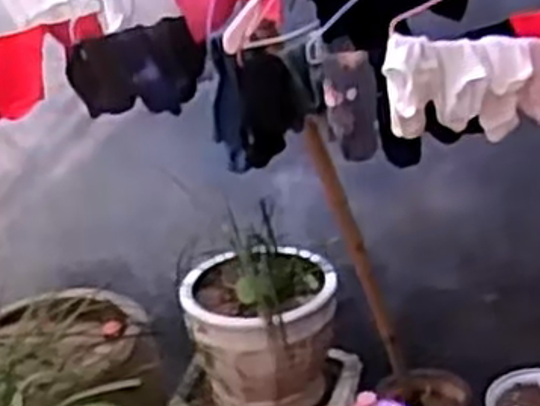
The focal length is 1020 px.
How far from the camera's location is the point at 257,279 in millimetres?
2284

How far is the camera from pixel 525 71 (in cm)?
119.4

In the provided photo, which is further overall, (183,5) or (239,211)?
(239,211)

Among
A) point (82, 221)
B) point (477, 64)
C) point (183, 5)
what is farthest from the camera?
point (82, 221)

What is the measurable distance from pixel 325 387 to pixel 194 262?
1.431ft

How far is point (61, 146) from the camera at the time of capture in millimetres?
2655

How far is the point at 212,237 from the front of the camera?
244.1 cm

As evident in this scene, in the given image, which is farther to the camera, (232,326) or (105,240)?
(105,240)

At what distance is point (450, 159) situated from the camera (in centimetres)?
230.9

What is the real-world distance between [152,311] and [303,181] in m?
0.55

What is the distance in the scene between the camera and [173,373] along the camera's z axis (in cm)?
262.2

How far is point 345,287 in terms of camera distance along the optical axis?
7.823 feet

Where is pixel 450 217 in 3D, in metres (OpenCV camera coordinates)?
(0.424, 0.034, 2.394)

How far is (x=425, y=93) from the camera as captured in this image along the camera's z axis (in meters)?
1.17

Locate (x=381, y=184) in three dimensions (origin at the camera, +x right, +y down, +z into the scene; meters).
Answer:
(0.254, -0.043, 2.308)

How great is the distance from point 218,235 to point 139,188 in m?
0.33

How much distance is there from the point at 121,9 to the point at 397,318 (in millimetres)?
1290

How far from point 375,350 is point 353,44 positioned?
4.175 feet

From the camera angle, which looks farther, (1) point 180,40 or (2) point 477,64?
(1) point 180,40

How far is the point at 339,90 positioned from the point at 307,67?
51 millimetres

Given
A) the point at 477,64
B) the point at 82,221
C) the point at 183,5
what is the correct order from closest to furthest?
the point at 477,64
the point at 183,5
the point at 82,221

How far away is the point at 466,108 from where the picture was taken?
118.4cm

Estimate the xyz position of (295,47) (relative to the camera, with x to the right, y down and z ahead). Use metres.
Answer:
(0.032, -0.194, 1.274)
